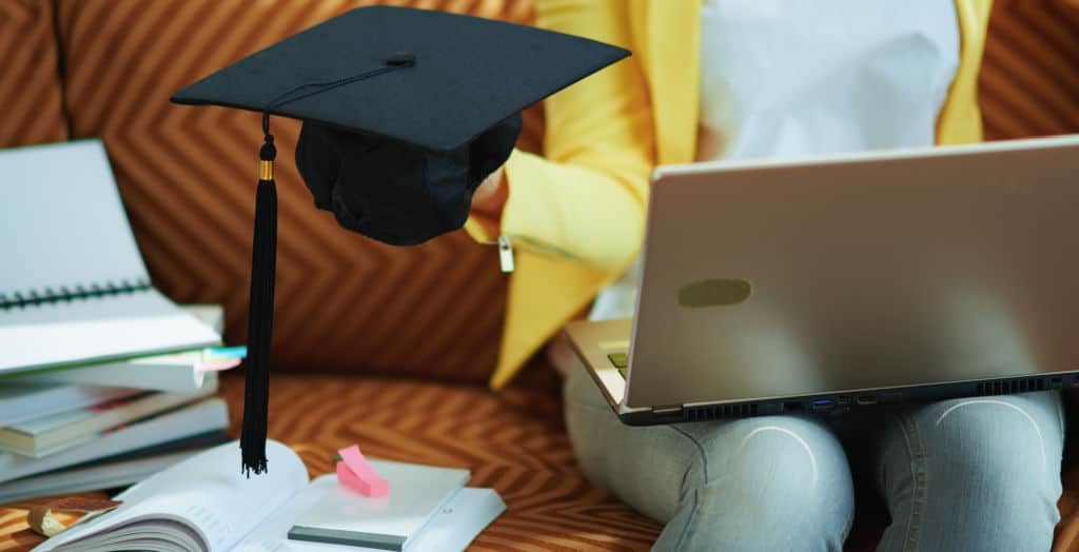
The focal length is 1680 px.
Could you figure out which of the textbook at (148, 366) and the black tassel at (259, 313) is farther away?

the textbook

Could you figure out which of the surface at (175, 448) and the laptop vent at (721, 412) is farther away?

the surface at (175, 448)

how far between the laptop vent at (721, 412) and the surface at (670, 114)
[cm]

38 cm

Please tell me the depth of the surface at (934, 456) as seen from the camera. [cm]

119 cm

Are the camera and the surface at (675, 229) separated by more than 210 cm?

nope

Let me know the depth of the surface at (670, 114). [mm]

1488 mm

